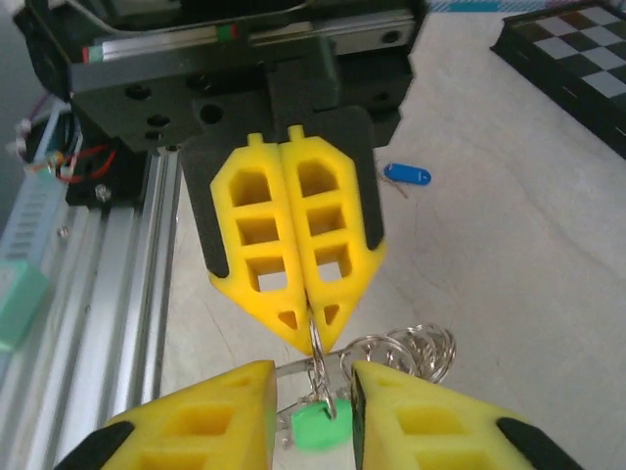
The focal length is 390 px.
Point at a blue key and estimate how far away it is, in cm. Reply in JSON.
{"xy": [403, 173], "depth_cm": 39.4}
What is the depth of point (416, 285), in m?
0.331
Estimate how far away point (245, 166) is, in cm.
10.1
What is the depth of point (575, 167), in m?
0.419
